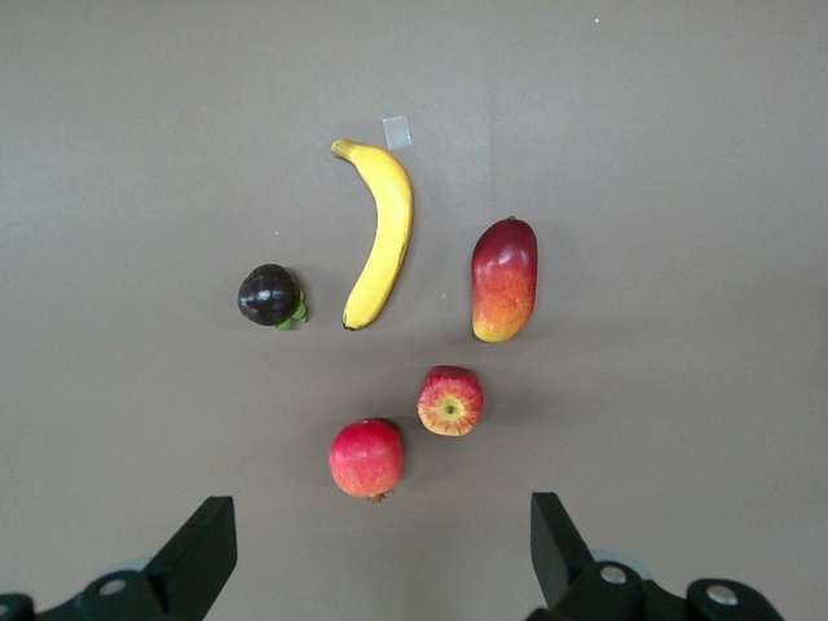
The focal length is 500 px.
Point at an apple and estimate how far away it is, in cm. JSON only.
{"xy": [452, 400], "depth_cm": 48.4}
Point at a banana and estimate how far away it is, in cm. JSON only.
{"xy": [382, 234], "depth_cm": 48.5}
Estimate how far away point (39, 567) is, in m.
0.63
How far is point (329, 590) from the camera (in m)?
0.60
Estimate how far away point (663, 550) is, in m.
0.56
